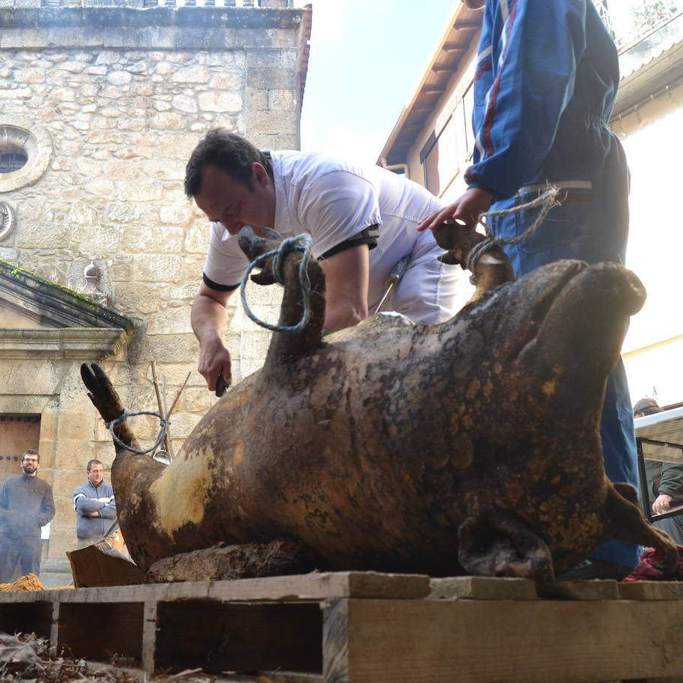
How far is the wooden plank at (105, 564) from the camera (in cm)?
251.8
